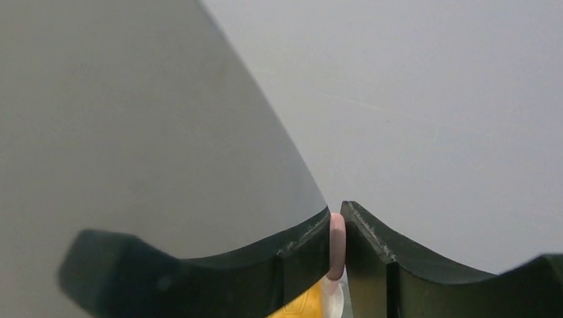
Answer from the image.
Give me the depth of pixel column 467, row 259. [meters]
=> 0.369 m
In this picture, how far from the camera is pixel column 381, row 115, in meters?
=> 0.327 m
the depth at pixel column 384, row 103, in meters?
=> 0.319 m
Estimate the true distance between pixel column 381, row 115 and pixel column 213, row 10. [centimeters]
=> 20.3 cm
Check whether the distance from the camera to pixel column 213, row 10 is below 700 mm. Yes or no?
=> Yes
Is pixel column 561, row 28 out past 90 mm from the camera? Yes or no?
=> Yes
